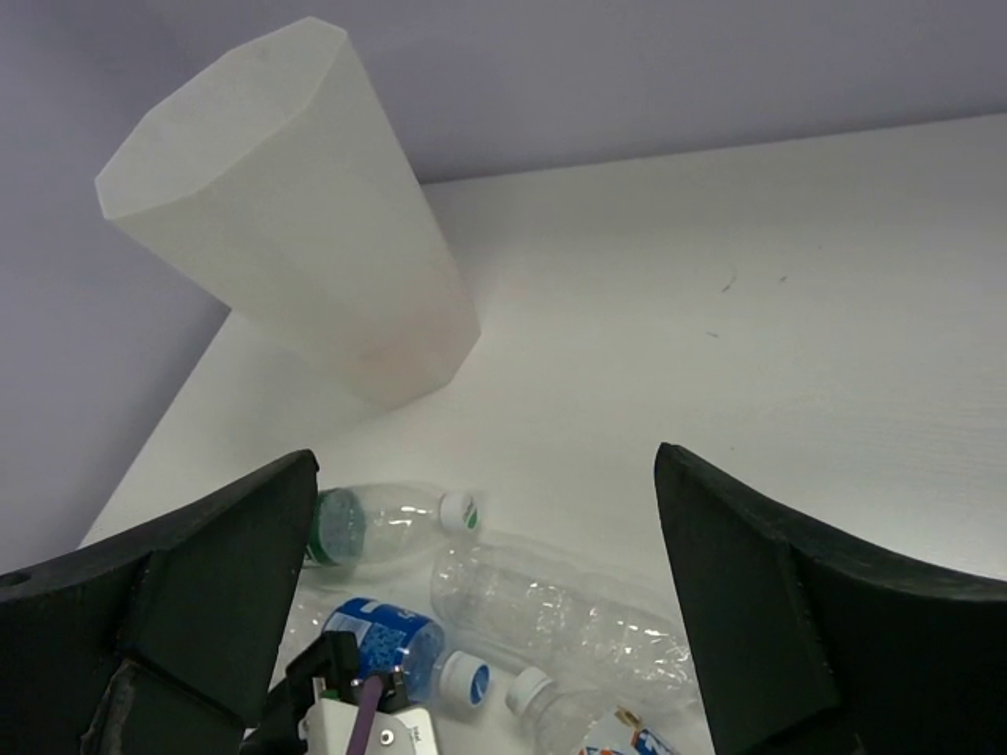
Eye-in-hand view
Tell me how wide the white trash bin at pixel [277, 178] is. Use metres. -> 0.182
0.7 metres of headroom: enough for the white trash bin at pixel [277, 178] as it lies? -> yes
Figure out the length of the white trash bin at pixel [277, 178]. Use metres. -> 0.307
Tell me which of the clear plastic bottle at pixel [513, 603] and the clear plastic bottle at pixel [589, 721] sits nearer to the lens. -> clear plastic bottle at pixel [589, 721]
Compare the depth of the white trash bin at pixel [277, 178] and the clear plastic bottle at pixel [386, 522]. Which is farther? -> clear plastic bottle
